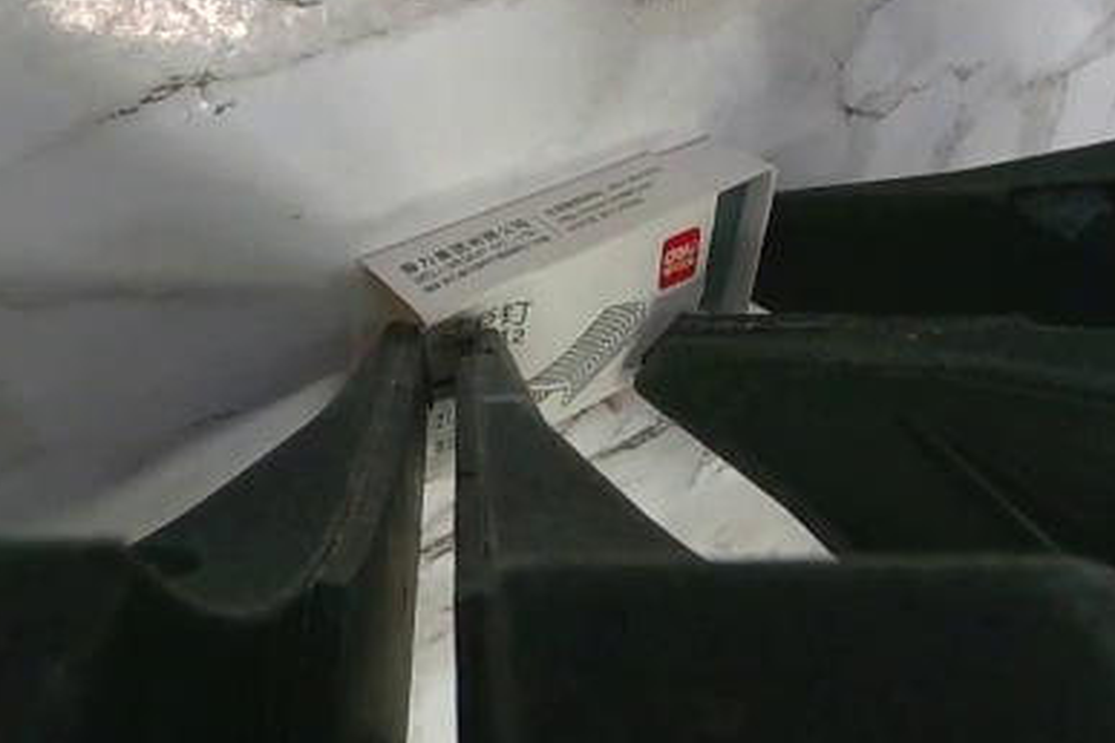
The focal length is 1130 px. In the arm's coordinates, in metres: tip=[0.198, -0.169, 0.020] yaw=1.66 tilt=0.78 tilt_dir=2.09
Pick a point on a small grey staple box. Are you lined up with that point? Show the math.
Small grey staple box: at (557, 260)
Where the gripper would land if lowered straight down: (399, 318)
Offset right in the image ≈ 0.013 m
Offset up in the image ≈ 0.012 m
Image right, in the arm's axes = (cos(yaw), sin(yaw)) = (cos(1.66), sin(1.66)) = (-0.089, 0.996)
Image up, in the arm's axes = (-sin(yaw), cos(yaw)) = (-0.996, -0.089)
Move = offset right · image right + offset up · image up = 0.013 · (-0.089, 0.996) + 0.012 · (-0.996, -0.089) = (-0.013, 0.012) m
Goal = tip + move = (0.198, -0.169) + (-0.013, 0.012) = (0.185, -0.157) m
Length of the move = √((-0.013)² + 0.012²) = 0.018 m
Lined up (within 0.02 m)? 0.018 < 0.02, so yes
